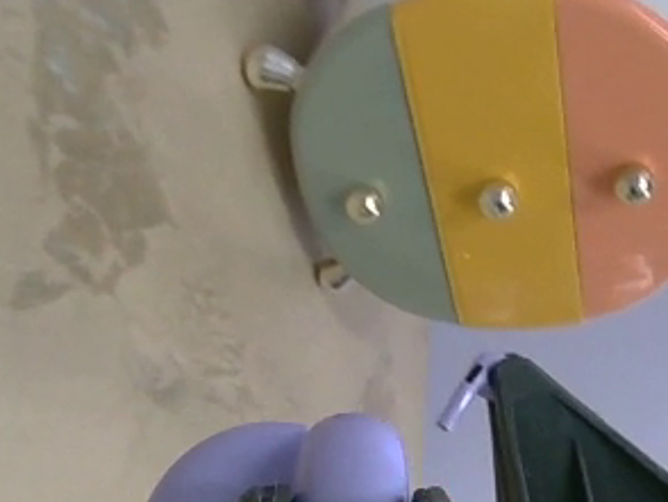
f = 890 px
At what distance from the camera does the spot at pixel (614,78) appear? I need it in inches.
It's roughly 17.4 inches from the lens.
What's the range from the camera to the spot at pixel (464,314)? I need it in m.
It's about 0.565 metres away.
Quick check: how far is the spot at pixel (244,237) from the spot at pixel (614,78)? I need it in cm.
About 21.4 centimetres.
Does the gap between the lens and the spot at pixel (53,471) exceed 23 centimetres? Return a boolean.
true
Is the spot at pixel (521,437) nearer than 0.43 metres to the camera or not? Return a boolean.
true
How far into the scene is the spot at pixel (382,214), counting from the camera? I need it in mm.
The spot at pixel (382,214) sits about 528 millimetres away.
